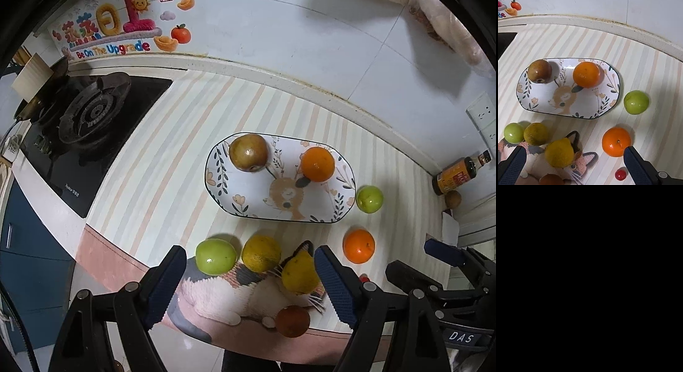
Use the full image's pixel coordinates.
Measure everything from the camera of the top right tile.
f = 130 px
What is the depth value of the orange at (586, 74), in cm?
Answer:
28.1
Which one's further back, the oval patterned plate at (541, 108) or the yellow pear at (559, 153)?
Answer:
oval patterned plate
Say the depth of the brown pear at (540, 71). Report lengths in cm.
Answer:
30.3
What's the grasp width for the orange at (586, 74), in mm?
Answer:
62
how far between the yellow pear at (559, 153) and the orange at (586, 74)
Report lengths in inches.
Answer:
6.9
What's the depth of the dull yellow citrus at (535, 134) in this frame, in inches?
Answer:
10.8
